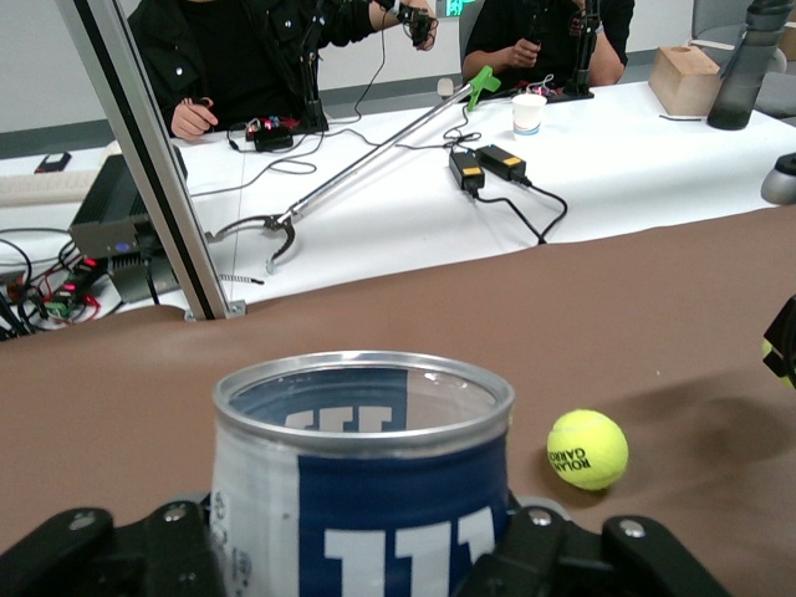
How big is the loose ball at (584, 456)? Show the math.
Actual span ~ 6.7 cm
Endpoints: (571, 484), (605, 415)
Apparent span = sqrt((605 - 571)**2 + (484 - 415)**2) = 77 px
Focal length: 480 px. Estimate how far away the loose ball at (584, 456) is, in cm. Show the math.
Depth = focal length * actual span / apparent span = 480 * 6.7 / 77 = 41.8 cm
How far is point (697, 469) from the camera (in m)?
0.45
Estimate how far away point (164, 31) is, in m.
1.25
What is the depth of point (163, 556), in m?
0.09
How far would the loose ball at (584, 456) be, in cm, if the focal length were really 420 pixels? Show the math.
Depth = focal length * actual span / apparent span = 420 * 6.7 / 77 = 36.5 cm
